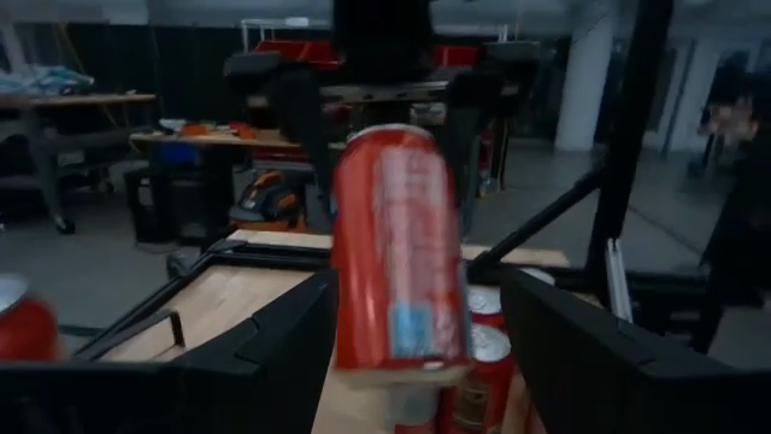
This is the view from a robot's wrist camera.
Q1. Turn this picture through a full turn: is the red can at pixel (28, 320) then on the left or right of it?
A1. Left

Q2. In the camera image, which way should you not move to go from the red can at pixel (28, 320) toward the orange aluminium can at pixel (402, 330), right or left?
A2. Left

